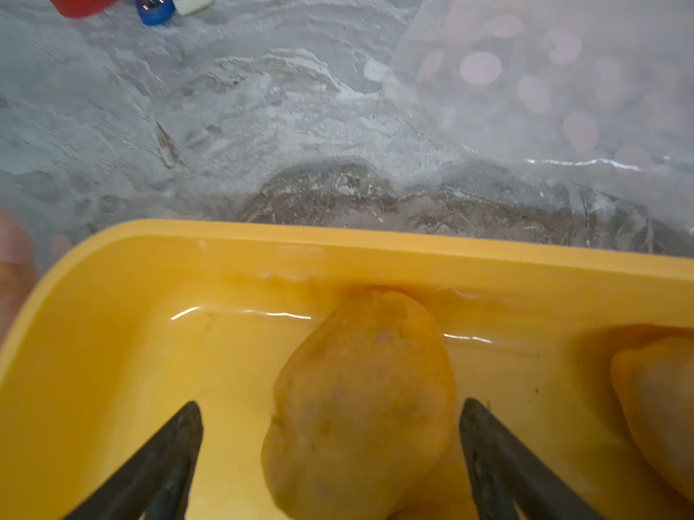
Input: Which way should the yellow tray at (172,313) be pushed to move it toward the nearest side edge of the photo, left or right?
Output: left
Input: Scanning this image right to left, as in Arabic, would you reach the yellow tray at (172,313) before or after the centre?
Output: after
